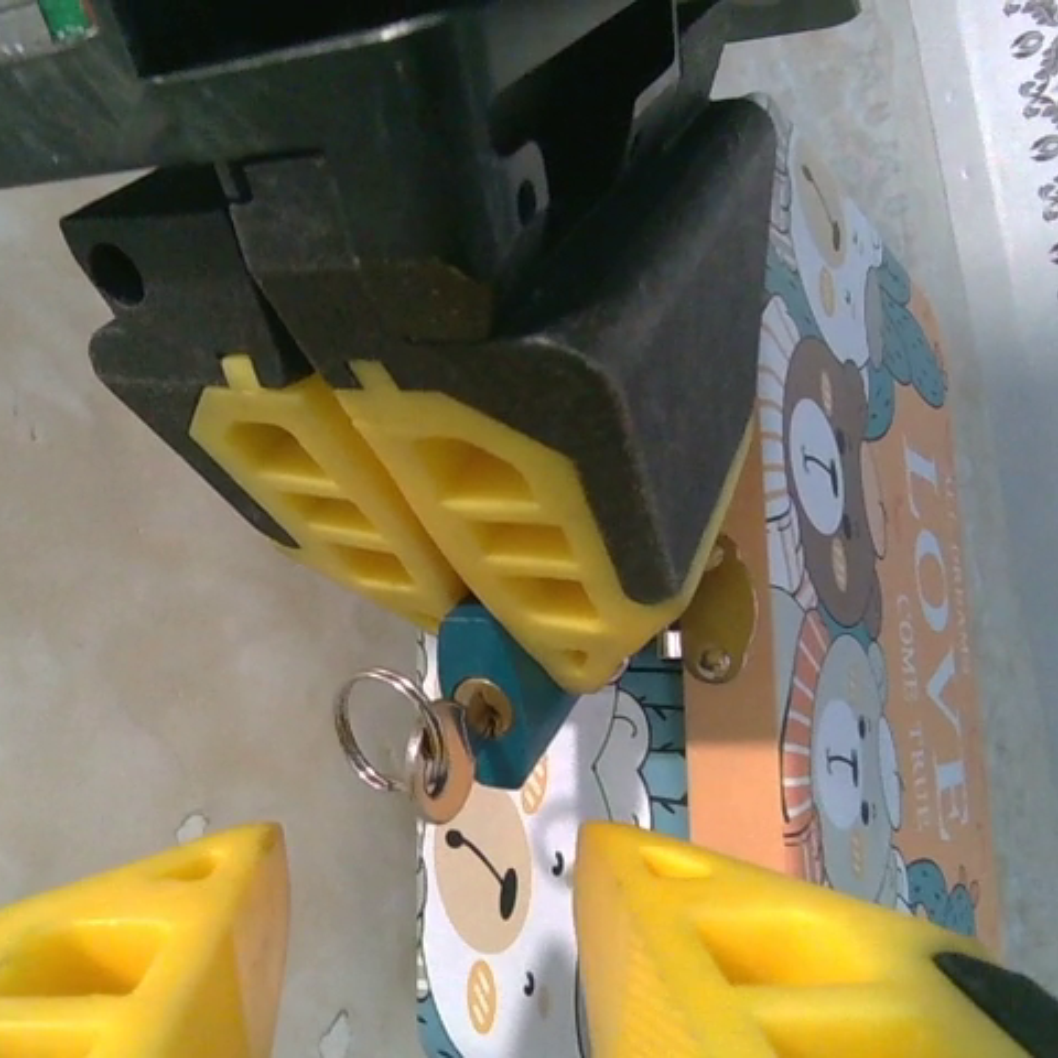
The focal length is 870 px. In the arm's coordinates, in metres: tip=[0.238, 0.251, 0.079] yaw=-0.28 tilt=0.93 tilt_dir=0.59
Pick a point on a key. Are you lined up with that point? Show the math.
Key: pixel (441, 772)
Spot straight below the gripper: (153, 816)
Gap right in the image ≈ 0.005 m
Gap up in the image ≈ 0.010 m
Image right, in the arm's axes = (cos(yaw), sin(yaw)) = (cos(-0.28), sin(-0.28)) = (0.961, -0.276)
Image up, in the arm's axes = (-sin(yaw), cos(yaw)) = (0.276, 0.961)
Move = gap right × image right + gap up × image up = 0.005 × (0.961, -0.276) + 0.010 × (0.276, 0.961) = (0.008, 0.008) m
New position = tip + move = (0.238, 0.251) + (0.008, 0.008) = (0.246, 0.259) m
Distance to move = √(0.008² + 0.008²) = 0.011 m
Lined up (within 0.02 m)? 0.011 < 0.02, so yes
